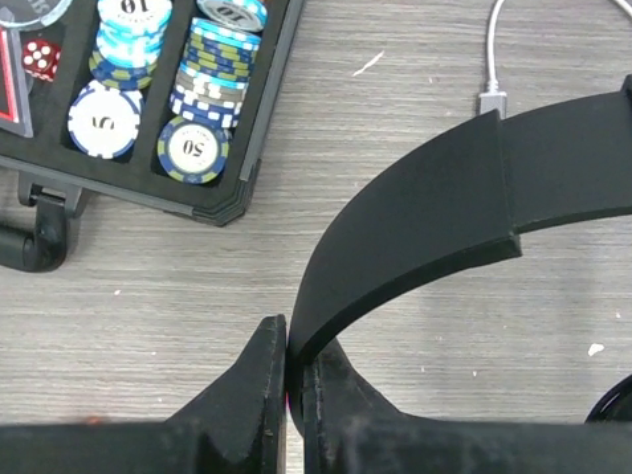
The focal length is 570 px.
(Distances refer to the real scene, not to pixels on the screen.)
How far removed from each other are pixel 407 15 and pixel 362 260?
33.5cm

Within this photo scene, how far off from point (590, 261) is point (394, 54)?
0.189 m

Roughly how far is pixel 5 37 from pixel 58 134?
0.062 metres

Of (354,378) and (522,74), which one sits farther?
(522,74)

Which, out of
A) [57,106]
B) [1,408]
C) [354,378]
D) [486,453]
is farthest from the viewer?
[1,408]

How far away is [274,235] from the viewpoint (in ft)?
1.224

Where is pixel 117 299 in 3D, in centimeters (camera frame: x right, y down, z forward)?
(-12.8, 4.1, 36.4)

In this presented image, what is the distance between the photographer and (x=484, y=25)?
0.390m

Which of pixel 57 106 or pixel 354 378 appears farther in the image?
pixel 57 106

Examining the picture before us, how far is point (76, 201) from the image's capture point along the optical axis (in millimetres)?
319

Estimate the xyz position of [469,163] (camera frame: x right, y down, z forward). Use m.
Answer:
(0.022, -0.010, 0.083)

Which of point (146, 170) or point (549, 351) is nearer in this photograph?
point (146, 170)

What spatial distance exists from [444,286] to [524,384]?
0.084 meters

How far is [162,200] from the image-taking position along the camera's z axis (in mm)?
318

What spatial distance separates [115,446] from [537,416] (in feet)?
1.282

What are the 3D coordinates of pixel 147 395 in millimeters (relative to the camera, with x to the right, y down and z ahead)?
(-109, 102, 361)

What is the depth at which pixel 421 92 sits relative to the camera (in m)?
0.385

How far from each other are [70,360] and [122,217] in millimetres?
98

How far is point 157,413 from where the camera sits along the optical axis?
14.22 inches

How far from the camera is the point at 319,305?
102 mm

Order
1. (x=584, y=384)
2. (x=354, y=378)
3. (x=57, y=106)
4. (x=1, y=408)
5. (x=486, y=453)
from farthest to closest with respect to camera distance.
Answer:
(x=584, y=384) > (x=1, y=408) > (x=57, y=106) > (x=354, y=378) > (x=486, y=453)

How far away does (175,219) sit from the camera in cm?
37.0

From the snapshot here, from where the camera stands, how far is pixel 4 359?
357mm
